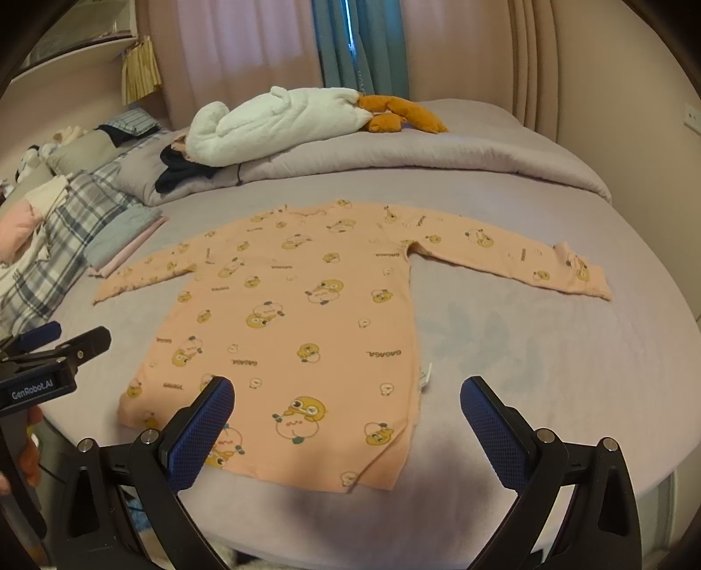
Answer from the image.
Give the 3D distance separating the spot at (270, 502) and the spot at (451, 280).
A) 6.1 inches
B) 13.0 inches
B)
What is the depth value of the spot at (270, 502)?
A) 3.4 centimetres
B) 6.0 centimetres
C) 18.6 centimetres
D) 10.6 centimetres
C)
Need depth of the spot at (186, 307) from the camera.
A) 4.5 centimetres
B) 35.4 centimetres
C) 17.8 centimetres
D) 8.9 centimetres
B)
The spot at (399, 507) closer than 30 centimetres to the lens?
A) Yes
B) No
A)
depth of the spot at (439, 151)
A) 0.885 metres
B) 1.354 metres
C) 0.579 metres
C)
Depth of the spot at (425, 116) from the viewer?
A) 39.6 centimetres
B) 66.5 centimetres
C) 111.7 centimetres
B)
